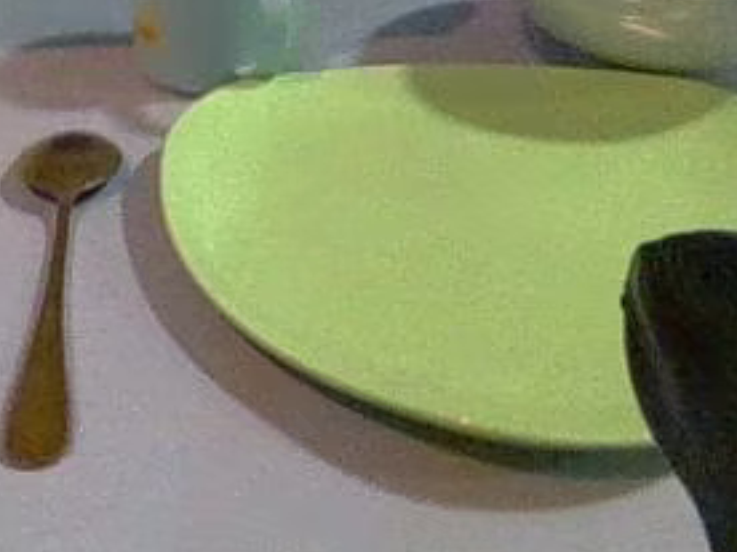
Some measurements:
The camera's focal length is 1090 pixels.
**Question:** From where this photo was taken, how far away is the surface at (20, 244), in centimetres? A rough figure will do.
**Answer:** 36

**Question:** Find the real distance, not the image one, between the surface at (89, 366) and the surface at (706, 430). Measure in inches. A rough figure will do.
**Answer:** 10

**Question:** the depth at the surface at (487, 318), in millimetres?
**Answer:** 334

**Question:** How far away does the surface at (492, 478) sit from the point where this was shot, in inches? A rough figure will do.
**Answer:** 11

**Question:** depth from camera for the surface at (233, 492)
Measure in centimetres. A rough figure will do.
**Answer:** 28

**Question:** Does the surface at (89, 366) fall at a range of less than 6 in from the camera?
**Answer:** No

